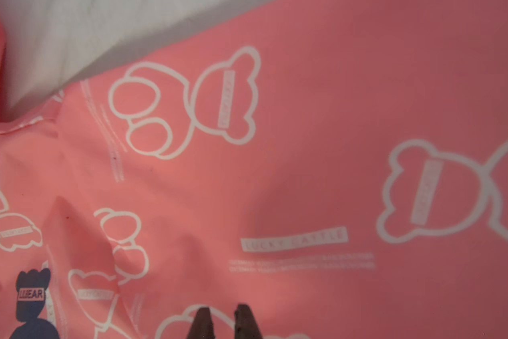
whats the distance gripper tips -> the dark bear logo at <32, 332>
I need it in m. Reply in plain English. Close to 0.129 m.
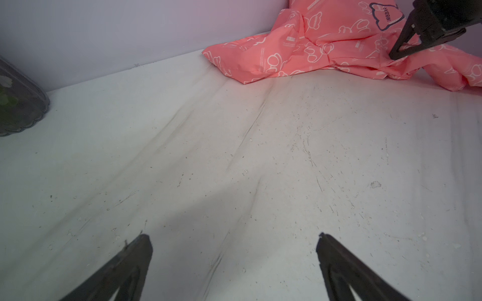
whats the distance gripper tips -> the jacket at <299, 52>
I need it in m. Reply in plain English. Close to 0.433 m.
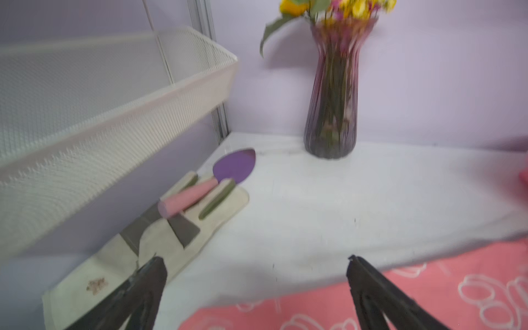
whats the distance gripper tips -> the pink sleeve at <431, 293>
I need it in m. Reply in plain English. Close to 0.215 m.
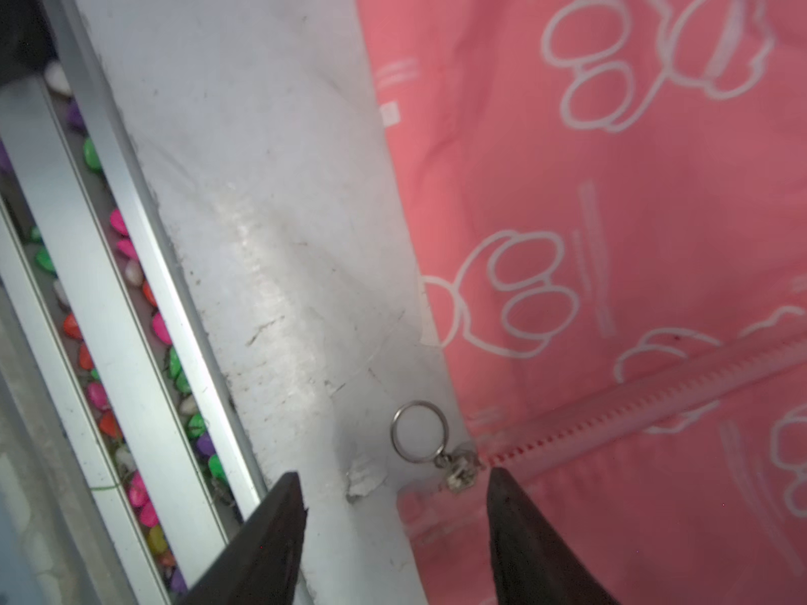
whats the distance gripper tips -> the jacket at <646, 235>
I need it in m. Reply in plain English. Close to 0.114 m.
